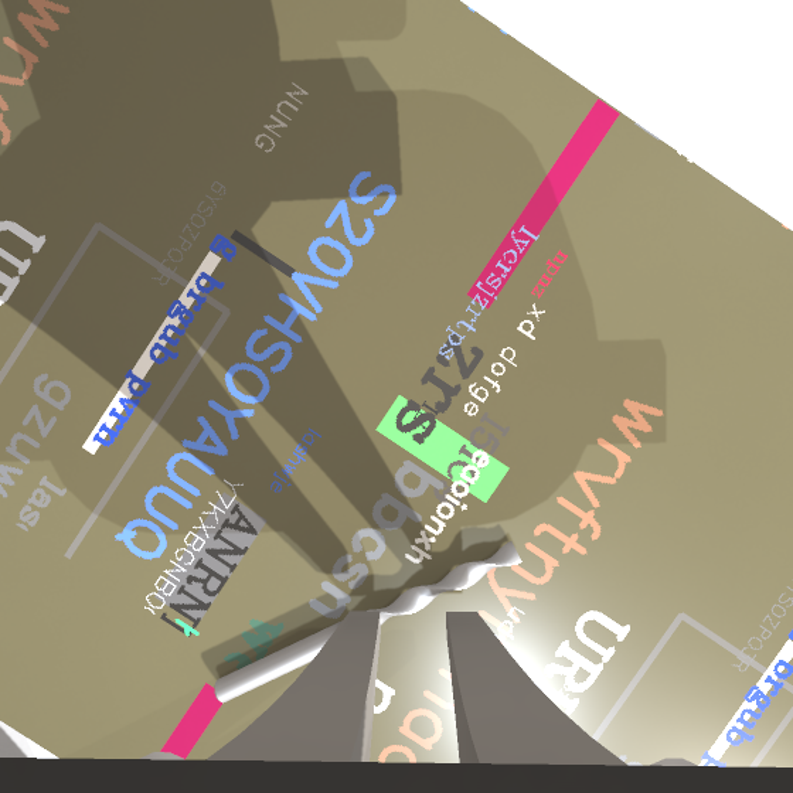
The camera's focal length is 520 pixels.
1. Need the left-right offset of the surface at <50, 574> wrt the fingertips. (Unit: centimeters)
7.2 centimeters left
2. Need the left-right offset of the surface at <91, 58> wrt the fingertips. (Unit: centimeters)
6.2 centimeters left
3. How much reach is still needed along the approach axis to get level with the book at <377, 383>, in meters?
0.009 meters
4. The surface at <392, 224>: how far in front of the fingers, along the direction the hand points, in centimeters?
1.1 centimeters
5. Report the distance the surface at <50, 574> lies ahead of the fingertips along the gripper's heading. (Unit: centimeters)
0.5 centimeters
